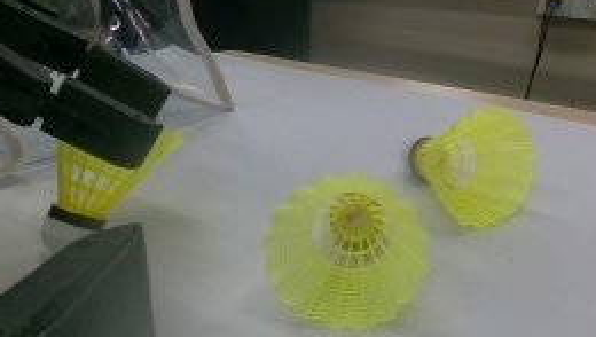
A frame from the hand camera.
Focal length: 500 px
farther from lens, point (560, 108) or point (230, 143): point (560, 108)
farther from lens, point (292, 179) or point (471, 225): point (292, 179)
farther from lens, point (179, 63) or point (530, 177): point (179, 63)
